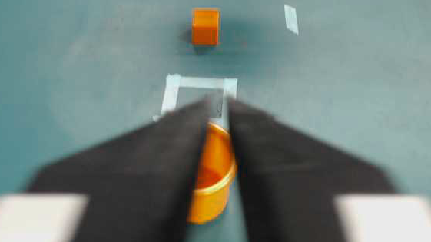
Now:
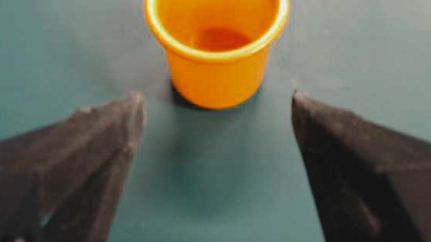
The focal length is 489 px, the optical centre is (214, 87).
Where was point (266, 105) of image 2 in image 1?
[231, 219]
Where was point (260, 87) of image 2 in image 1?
[225, 207]
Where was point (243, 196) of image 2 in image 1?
out of view
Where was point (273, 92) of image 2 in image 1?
[235, 210]
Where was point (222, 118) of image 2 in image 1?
[202, 229]
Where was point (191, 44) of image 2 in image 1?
hidden
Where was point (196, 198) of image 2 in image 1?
out of view
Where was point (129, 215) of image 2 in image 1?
out of view
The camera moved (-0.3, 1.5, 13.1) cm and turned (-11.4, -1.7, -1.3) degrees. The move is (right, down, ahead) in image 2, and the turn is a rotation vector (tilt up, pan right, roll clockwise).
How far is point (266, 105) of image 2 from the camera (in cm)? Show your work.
Same point in image 1: (231, 219)
Lens distortion: small
With the camera's turn undone = (231, 219) rotated by (11.4, 1.7, 1.3) degrees = (243, 119)
Shift in x = 243 - 266 = -23 px
Pixels from centre = 243 - 214 = 29 px
Depth = (focal length * move right - pixels from centre * move ahead) / shift = (489 * (-0.3) - 29 * 13.1) / (-23) = (-146.7 - 379.9) / (-23) = -526.6 / (-23) = 22.9 cm
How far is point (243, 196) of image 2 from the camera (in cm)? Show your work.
Same point in image 1: out of view, so can't triangulate
Estimated depth ≈ 21.0 cm
